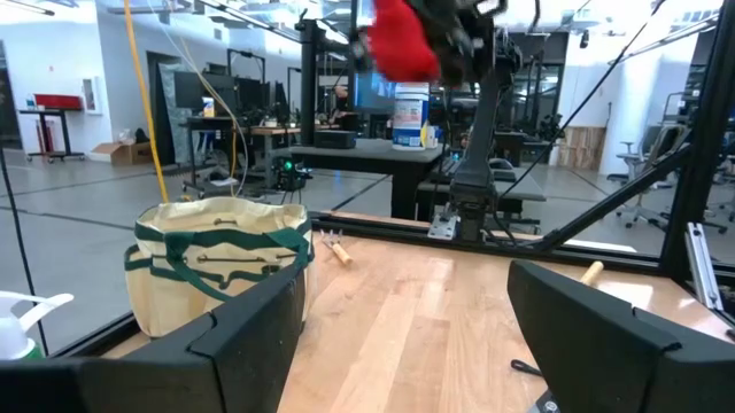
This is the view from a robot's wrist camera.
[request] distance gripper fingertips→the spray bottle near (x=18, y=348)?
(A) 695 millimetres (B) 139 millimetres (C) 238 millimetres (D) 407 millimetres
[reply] C
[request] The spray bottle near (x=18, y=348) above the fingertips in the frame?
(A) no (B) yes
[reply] A
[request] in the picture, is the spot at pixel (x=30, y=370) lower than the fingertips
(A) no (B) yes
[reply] B
